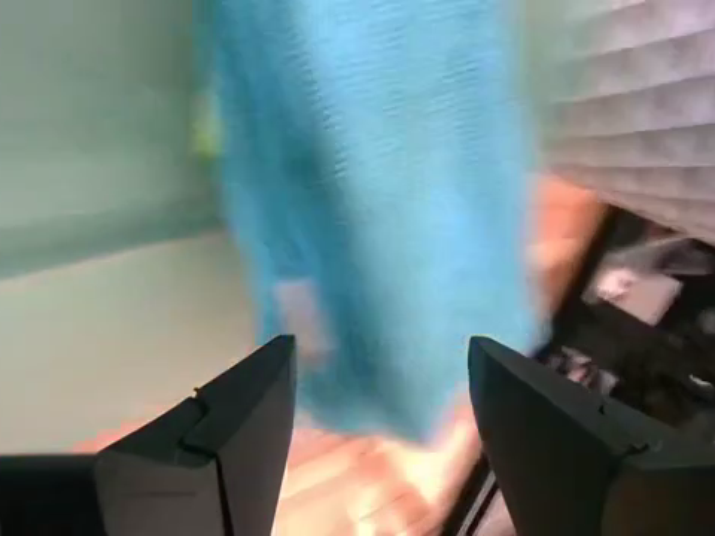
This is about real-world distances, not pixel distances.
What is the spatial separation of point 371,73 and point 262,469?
3.69 inches

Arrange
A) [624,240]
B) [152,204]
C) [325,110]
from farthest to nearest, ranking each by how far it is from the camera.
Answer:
[624,240], [152,204], [325,110]

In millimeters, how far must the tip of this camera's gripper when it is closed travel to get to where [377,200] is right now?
43

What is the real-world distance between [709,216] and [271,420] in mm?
191

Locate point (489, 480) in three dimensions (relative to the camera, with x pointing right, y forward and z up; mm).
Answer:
(151, 556, -245)

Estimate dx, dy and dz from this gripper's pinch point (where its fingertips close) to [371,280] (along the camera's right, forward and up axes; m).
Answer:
(-0.002, 0.025, 0.017)

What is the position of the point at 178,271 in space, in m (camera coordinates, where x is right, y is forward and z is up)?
(-0.069, 0.181, -0.001)

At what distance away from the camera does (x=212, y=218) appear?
0.179 meters

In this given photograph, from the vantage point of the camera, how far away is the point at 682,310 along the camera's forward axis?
42.1 centimetres

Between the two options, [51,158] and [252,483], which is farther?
[51,158]

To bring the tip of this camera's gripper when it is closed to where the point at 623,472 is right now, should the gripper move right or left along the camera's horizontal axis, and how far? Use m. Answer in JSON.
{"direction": "right", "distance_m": 0.025}

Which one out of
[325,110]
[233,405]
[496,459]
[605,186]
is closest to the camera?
[233,405]

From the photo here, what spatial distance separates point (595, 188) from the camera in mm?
228

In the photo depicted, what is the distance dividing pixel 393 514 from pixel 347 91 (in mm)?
460

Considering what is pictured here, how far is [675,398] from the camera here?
1.240ft

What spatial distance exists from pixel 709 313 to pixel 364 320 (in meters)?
0.403

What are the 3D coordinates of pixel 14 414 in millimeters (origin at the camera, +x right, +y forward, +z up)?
(-125, 168, -53)

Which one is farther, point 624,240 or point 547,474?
point 624,240

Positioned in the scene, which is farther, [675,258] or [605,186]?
[675,258]

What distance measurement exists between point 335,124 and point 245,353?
5.55 inches

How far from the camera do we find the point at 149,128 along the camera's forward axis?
0.149 meters

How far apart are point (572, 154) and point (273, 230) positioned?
149 millimetres

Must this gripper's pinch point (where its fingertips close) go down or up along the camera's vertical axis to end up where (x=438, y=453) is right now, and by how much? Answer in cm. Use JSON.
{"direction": "down", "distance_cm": 15.8}

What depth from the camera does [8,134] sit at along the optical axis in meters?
0.126

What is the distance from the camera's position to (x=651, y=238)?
16.63 inches

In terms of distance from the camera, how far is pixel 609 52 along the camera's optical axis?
0.185m

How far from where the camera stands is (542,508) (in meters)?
0.075
